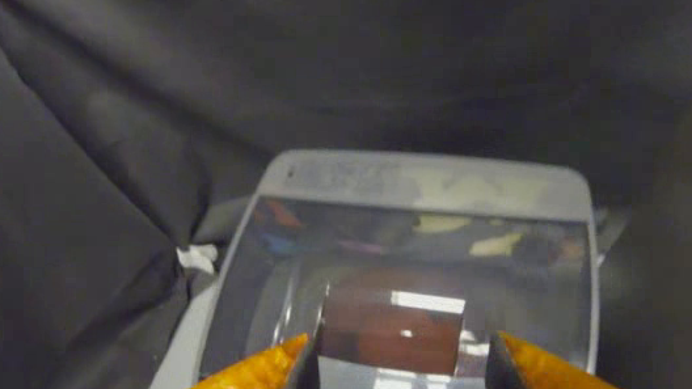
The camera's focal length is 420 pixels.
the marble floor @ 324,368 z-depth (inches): no marble floor in this image
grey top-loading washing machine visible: true
